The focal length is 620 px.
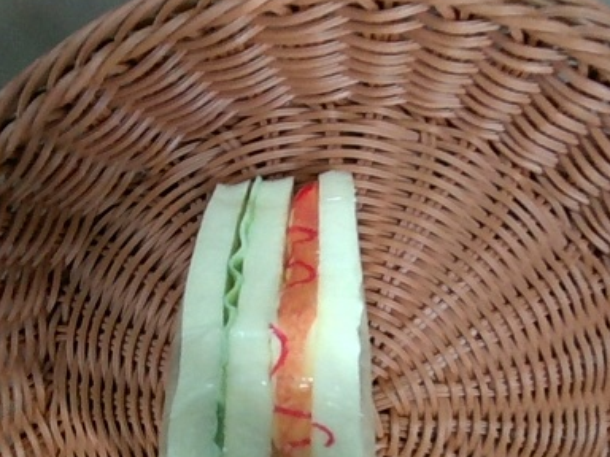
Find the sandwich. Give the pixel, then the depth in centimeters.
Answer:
(270, 427), 14.8 centimeters

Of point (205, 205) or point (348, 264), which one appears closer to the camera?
point (348, 264)

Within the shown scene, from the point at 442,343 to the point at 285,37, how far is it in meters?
0.116

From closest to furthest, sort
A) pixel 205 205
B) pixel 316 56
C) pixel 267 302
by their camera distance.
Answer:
1. pixel 267 302
2. pixel 316 56
3. pixel 205 205

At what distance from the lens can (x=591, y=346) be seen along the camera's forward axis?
0.223 meters

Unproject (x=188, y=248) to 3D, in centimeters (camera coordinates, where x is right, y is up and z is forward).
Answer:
(-4.2, -0.7, 21.8)

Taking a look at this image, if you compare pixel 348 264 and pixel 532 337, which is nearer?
pixel 348 264

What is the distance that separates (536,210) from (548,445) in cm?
8.7

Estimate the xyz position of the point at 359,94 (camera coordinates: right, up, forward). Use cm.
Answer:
(1.7, 4.3, 20.8)

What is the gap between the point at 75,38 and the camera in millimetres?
174

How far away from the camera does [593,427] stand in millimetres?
225

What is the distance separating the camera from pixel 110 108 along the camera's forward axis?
188mm

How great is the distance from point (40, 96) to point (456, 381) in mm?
167

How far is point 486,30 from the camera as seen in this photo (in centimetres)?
18.1

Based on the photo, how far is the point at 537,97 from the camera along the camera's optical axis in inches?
7.63

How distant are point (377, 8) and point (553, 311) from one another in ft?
0.394

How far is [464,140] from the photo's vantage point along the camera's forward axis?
0.214 metres

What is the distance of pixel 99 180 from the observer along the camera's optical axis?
208 millimetres
